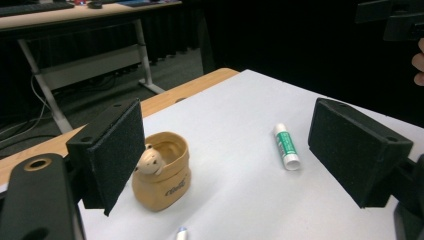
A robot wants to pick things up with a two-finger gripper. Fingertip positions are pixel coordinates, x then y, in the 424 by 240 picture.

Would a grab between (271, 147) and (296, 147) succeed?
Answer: Yes

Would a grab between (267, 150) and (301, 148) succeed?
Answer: Yes

